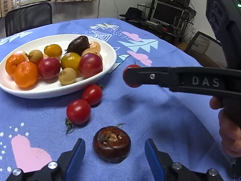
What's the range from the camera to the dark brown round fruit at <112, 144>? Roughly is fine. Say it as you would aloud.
one hundred twenty-three millimetres

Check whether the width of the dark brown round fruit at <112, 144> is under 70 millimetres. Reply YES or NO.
YES

